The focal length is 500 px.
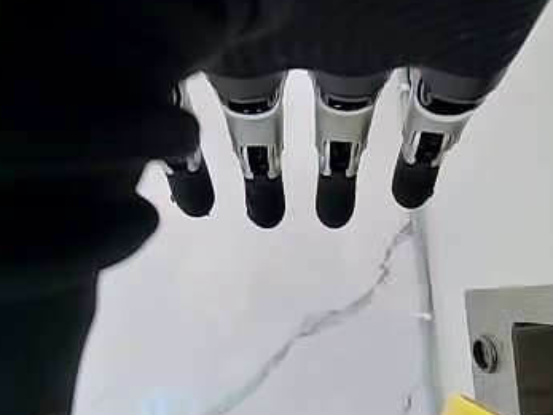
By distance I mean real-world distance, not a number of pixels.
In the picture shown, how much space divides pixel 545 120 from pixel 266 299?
0.289m

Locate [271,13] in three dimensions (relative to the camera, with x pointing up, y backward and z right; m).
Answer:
(0.028, -0.079, -0.001)

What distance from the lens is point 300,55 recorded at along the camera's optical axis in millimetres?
96

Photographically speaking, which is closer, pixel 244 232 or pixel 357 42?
pixel 357 42

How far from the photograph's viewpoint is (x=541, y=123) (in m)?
0.339

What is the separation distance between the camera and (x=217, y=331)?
493mm

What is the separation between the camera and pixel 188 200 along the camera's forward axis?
171 mm

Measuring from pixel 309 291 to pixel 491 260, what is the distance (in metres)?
0.175

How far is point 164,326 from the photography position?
1.614ft

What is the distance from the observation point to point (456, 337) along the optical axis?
48.3 cm

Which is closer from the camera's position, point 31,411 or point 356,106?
point 31,411

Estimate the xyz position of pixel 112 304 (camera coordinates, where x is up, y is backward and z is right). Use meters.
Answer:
(-0.096, -0.492, -0.162)

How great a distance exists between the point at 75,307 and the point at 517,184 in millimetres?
371

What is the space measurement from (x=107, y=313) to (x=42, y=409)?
0.457 m

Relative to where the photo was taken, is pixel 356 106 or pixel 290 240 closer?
pixel 356 106

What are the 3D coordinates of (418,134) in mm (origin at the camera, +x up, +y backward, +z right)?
(22, -157, 43)

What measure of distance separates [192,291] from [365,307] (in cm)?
17.7

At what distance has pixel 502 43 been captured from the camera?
9.2cm

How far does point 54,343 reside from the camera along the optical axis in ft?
0.200

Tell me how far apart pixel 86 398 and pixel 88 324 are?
468mm

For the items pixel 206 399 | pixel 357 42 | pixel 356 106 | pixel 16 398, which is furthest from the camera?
pixel 206 399

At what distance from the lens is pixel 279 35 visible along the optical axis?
8.8cm

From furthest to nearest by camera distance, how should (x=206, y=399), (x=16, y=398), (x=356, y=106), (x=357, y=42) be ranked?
1. (x=206, y=399)
2. (x=356, y=106)
3. (x=357, y=42)
4. (x=16, y=398)
